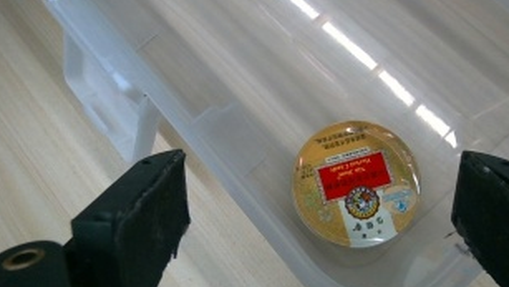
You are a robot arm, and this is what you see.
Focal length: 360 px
Input: open gripper how much for the jar in cm? Return JSON.
Output: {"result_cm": 6.6}
Input: How far does the jar lie from the point of view of this shot in cm? Return JSON.
Output: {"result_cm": 19.3}
